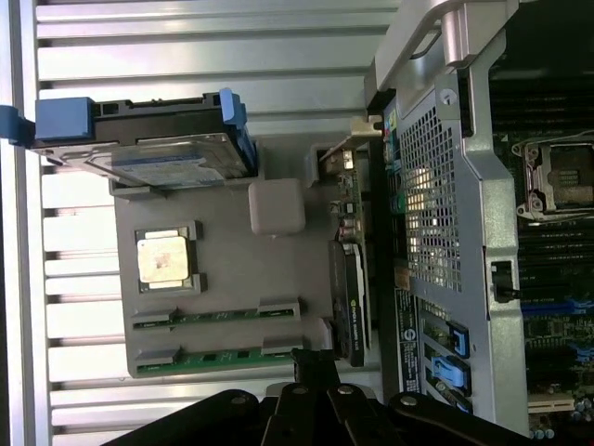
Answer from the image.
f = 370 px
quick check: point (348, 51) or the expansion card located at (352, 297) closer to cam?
The expansion card located at (352, 297)
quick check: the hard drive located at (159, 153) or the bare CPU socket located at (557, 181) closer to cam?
The hard drive
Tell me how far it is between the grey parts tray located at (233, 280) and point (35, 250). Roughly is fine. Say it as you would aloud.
Nineteen centimetres
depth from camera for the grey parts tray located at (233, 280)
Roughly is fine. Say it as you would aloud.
Thirty-three centimetres
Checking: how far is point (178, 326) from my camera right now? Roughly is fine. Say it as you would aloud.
Thirty-three centimetres
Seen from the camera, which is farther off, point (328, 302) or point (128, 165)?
Point (328, 302)
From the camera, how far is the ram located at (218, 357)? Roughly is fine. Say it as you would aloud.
Thirty-two centimetres
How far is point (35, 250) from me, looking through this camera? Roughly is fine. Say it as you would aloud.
Thirty-three centimetres
